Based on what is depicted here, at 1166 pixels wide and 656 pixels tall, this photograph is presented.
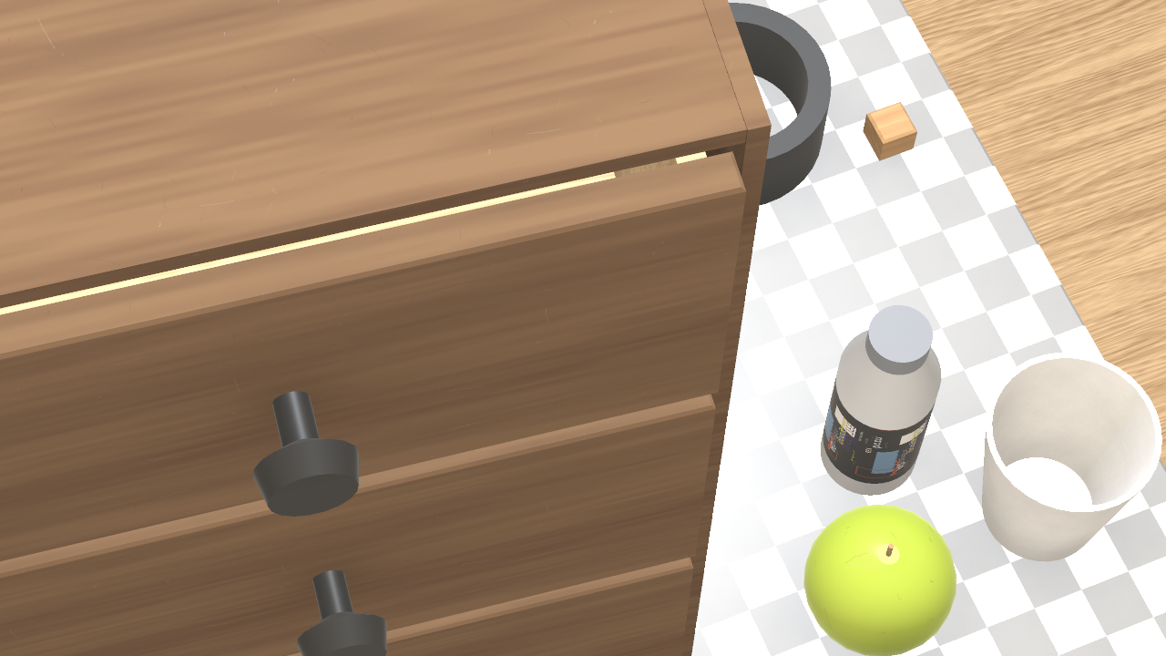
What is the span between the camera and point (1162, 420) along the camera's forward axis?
7.333ft

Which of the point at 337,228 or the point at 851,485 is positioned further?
the point at 851,485

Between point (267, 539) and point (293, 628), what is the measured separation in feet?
0.244

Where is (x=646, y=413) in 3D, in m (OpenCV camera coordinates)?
(0.019, 0.025, 0.729)

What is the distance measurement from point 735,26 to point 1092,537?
0.667 metres

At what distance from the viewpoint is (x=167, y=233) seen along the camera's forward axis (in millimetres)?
601

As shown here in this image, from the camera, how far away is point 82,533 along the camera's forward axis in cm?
69.3

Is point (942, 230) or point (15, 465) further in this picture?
point (942, 230)

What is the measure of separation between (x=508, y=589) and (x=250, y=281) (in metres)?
0.238

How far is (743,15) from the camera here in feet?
4.395

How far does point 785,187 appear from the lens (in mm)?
1337

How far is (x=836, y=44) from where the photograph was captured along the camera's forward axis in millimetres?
1390

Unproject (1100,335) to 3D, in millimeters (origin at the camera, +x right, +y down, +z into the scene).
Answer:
(472, 7, 2274)

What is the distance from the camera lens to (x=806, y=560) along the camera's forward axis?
1.207 m

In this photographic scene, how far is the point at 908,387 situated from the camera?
1.172 meters

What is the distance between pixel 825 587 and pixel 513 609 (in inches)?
14.86

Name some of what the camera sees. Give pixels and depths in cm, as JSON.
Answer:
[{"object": "bottle", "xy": [881, 403], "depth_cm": 117.8}, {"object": "cup", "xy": [1064, 453], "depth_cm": 126.2}]

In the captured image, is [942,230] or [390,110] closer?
[390,110]
